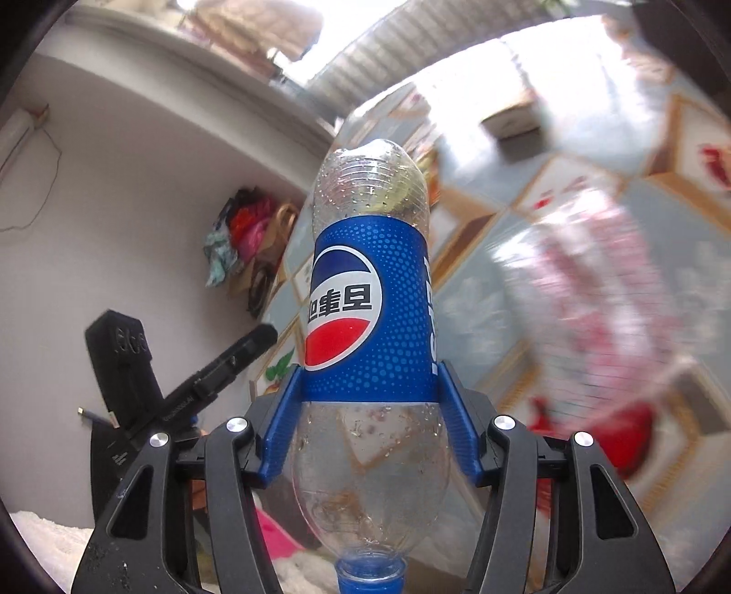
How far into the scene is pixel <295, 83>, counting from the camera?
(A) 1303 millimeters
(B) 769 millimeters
A
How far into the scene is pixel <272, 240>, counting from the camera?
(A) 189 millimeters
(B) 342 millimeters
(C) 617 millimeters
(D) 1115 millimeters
D
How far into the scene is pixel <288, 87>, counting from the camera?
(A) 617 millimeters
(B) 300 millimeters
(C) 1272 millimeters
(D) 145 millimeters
C
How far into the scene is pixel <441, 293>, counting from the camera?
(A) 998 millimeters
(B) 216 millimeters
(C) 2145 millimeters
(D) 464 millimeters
B
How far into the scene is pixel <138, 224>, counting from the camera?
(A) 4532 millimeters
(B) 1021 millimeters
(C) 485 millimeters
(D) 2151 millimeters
B
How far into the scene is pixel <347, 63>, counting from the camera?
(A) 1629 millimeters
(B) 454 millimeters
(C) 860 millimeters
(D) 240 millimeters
A
